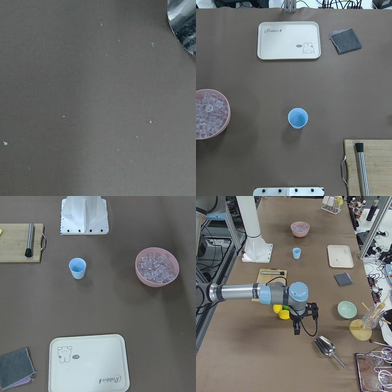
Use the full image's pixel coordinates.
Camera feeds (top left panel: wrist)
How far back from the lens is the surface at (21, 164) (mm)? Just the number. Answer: 354
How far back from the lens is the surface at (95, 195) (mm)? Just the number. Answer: 348
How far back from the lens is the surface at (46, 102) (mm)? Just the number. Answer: 352
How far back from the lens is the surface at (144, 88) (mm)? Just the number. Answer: 345
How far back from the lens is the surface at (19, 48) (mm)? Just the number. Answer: 354
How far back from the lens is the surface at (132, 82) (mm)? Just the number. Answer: 346
